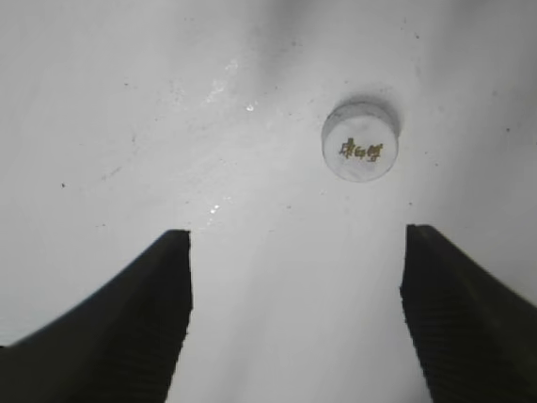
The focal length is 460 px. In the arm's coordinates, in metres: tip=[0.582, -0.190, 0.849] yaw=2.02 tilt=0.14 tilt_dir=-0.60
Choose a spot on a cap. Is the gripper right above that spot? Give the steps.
Cap: at (360, 140)
Going straight down, the gripper lands at: (317, 142)
Gap right in the image ≈ 0.017 m
Gap up in the image ≈ 0.007 m
Image right, in the arm's axes = (cos(yaw), sin(yaw)) = (cos(2.02), sin(2.02)) = (-0.434, 0.901)
Image up, in the arm's axes = (-sin(yaw), cos(yaw)) = (-0.901, -0.434)
Move = gap right × image right + gap up × image up = 0.017 × (-0.434, 0.901) + 0.007 × (-0.901, -0.434) = (-0.014, 0.012) m
Goal = tip + move = (0.582, -0.190) + (-0.014, 0.012) = (0.568, -0.178) m
Distance to move = √((-0.014)² + 0.012²) = 0.018 m
Lined up (within 0.02 m)? 0.018 < 0.02, so yes
